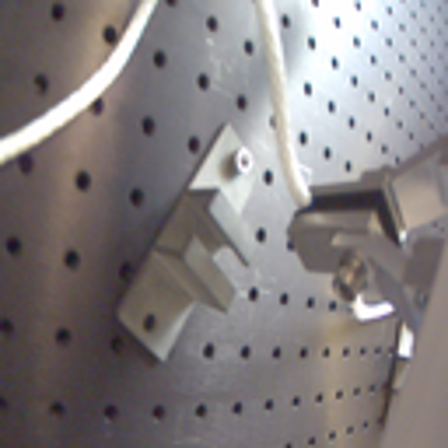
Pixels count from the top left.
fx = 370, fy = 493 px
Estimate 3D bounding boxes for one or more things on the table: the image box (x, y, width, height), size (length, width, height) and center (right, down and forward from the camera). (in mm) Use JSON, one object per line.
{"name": "gray metal bracket", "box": [119, 126, 137, 234], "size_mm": [89, 31, 29], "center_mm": [-7, 6, 166]}

